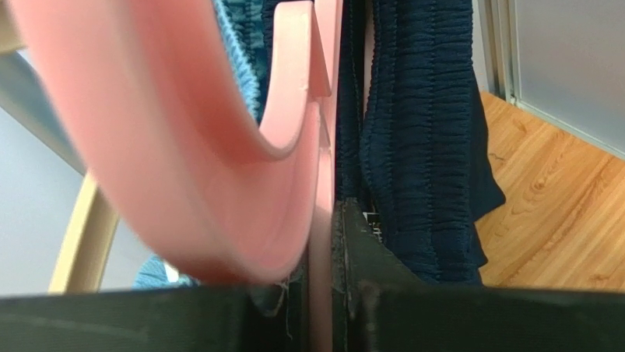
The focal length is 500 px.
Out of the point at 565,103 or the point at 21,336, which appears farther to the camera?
the point at 565,103

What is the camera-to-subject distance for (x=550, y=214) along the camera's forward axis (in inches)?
22.68

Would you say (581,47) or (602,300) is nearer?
(602,300)

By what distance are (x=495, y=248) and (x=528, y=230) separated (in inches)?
1.74

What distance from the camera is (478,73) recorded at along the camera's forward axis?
2.241 feet

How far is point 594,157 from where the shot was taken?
0.594 m

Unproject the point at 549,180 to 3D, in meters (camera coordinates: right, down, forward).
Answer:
(0.289, 0.005, 0.599)

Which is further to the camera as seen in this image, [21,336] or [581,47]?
[581,47]

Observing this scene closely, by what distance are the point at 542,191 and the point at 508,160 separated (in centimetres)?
6.0

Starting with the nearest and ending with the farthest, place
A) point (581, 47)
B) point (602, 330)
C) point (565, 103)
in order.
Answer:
point (602, 330), point (581, 47), point (565, 103)

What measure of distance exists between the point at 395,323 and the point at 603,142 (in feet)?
2.257

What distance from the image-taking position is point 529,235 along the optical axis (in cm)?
57.0

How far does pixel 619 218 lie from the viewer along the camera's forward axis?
546 mm

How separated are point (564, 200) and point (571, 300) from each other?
0.612 meters

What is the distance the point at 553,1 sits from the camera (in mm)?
530

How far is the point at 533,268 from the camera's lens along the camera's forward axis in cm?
54.9

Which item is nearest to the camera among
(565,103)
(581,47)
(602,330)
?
(602,330)

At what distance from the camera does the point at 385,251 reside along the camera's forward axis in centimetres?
10.2

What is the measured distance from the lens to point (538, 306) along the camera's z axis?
0.112 feet

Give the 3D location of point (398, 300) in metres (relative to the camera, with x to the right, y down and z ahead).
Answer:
(0.006, 0.009, 0.035)

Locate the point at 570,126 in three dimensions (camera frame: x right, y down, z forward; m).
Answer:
(0.342, -0.065, 0.649)

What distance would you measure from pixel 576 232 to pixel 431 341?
1.962 ft
